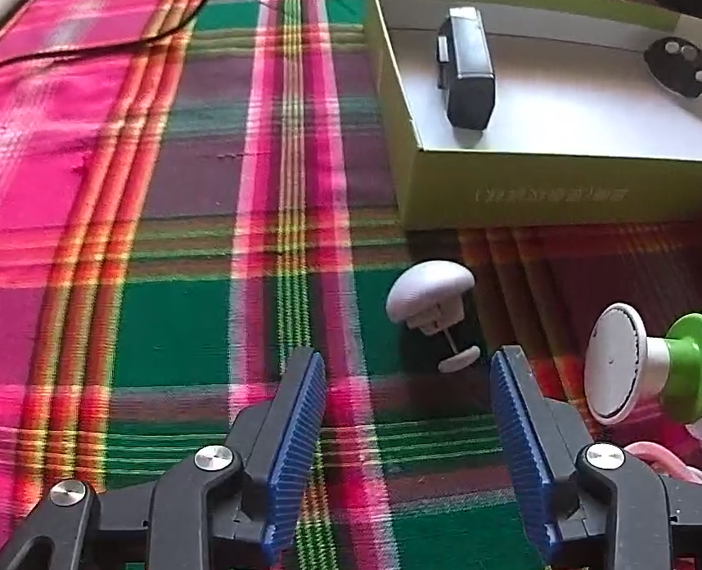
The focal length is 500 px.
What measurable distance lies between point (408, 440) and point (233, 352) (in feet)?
0.181

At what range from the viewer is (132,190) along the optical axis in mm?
177

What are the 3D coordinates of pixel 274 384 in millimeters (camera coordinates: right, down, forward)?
(-22, 28, 139)

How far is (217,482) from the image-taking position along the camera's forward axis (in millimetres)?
76

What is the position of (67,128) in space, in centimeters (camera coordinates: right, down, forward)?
(-13.0, -6.6, 19.5)

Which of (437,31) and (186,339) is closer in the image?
(186,339)

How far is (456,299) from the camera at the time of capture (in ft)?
0.445

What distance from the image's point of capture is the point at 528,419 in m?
0.090

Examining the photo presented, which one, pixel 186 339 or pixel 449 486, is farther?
pixel 186 339

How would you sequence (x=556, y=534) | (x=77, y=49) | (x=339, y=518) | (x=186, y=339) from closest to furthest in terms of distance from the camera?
(x=556, y=534) → (x=339, y=518) → (x=186, y=339) → (x=77, y=49)

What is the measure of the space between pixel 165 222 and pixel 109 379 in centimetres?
6.0

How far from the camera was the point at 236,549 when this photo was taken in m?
0.071

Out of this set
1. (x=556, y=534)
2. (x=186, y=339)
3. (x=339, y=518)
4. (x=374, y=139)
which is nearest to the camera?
(x=556, y=534)

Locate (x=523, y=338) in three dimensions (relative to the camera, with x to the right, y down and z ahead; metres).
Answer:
(0.053, 0.017, 0.149)

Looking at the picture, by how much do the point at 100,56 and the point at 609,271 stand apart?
266mm

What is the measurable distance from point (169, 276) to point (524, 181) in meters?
0.119

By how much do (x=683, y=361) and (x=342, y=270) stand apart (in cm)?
10.7

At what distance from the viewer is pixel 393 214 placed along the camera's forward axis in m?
0.174

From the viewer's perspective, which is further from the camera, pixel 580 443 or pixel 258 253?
pixel 258 253

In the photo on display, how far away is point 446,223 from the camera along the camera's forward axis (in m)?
0.168

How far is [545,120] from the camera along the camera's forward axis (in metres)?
0.209

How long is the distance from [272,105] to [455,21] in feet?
0.304

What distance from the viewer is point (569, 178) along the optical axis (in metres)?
0.151
